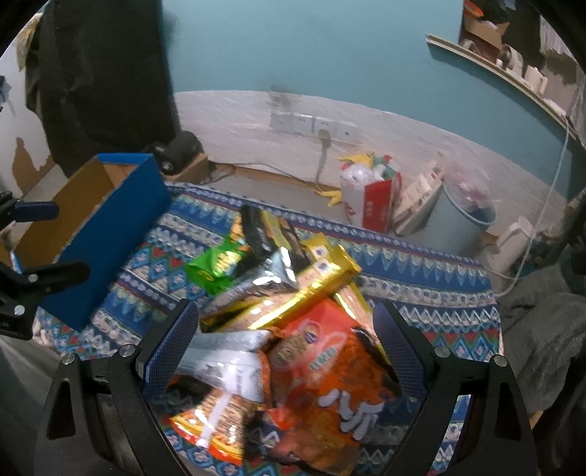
(1) The spot at (273, 147): more than 1700mm from the lens or not?
Solution: no
(2) Need the farther of the spot at (449, 217) and the spot at (438, 349) from the camera.
Solution: the spot at (449, 217)
(3) Estimate depth: the spot at (445, 190).
Solution: approx. 626mm
